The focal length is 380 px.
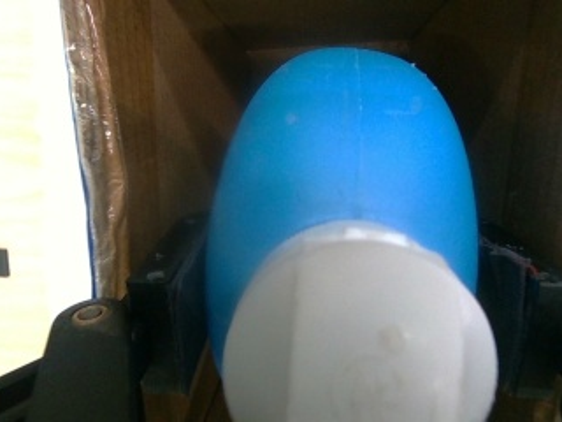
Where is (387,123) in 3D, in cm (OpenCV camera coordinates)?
(2.1, -1.7, 7.3)

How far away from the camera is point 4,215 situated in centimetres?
27.9

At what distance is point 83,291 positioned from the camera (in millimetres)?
269

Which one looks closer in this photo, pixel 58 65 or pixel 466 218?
pixel 466 218

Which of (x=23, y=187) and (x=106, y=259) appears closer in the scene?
(x=106, y=259)

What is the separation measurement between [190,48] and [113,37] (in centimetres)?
4.8

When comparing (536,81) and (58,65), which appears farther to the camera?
(58,65)

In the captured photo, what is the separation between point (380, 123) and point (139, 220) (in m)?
0.05

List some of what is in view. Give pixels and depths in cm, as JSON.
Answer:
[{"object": "open cardboard box", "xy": [141, 132], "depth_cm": 9.0}, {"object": "blue bottle", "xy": [343, 159], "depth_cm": 7.0}, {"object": "white cap", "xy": [360, 334], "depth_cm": 5.1}]

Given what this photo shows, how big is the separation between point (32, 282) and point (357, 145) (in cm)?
29.9

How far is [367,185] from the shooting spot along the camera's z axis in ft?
0.23

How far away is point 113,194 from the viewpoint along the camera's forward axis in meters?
0.08

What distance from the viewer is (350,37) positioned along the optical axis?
205mm

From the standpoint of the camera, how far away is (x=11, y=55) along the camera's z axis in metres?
0.26

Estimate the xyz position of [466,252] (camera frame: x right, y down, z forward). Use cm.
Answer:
(3.7, 0.8, 7.4)

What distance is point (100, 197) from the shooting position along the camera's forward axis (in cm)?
7.8

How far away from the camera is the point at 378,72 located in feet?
0.26

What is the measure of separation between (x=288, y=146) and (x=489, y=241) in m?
0.05
